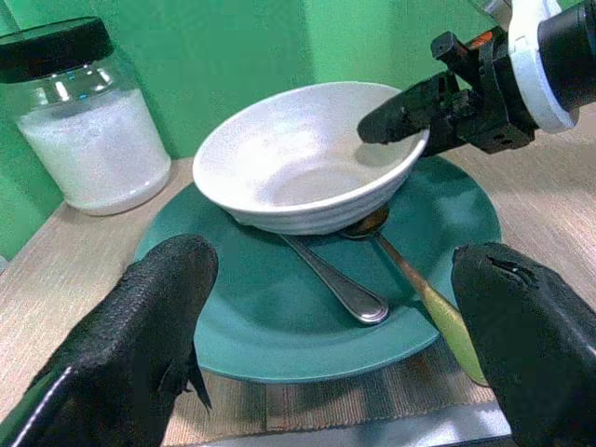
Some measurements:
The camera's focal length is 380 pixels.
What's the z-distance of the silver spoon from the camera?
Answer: Estimated at 219 millimeters.
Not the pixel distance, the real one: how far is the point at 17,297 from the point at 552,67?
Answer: Roughly 361 millimeters in a straight line.
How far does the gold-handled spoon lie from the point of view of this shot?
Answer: I'd say 171 millimeters.
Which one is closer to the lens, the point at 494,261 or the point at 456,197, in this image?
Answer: The point at 494,261.
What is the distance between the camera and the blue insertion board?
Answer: This photo doesn't show any blue insertion board.
